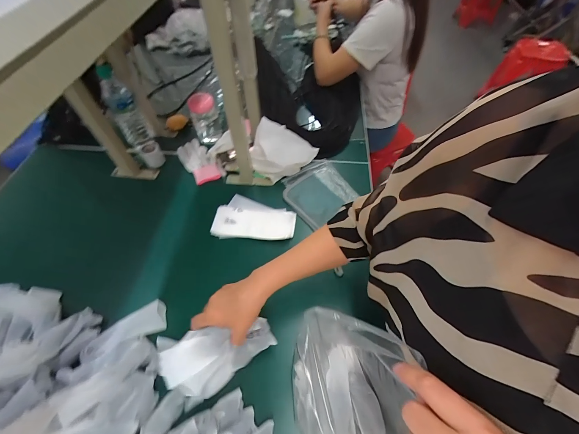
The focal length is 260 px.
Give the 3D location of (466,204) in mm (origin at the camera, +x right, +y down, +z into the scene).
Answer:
(138, -10, 205)

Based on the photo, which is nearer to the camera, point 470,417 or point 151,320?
point 470,417

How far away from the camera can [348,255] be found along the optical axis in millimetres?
415

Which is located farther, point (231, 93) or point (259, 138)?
point (259, 138)

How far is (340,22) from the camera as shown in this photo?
1361 mm

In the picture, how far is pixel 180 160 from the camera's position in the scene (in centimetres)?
74.8

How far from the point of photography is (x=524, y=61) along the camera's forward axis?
193.9cm

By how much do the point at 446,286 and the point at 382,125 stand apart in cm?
104.8

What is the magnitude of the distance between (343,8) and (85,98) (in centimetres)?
109.5

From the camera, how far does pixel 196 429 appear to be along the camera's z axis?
36.9 centimetres

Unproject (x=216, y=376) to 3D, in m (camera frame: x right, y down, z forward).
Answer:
(-0.119, 0.258, 0.425)

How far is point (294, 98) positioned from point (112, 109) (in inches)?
22.44

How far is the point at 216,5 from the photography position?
15.00 inches

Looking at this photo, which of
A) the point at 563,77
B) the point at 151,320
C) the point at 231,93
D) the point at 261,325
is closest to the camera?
the point at 563,77

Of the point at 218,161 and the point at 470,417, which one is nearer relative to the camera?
the point at 470,417

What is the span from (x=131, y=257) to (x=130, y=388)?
0.340 meters

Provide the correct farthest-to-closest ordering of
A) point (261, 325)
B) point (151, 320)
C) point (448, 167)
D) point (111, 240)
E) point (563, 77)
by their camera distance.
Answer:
1. point (111, 240)
2. point (151, 320)
3. point (261, 325)
4. point (448, 167)
5. point (563, 77)

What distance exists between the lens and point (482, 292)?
0.634 ft

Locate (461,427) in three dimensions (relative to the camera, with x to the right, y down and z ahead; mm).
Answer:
(111, 135, 169)

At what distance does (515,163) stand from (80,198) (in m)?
0.804

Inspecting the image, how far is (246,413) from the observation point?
0.418 meters

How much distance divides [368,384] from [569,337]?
0.318 metres

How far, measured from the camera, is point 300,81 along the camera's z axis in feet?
3.442
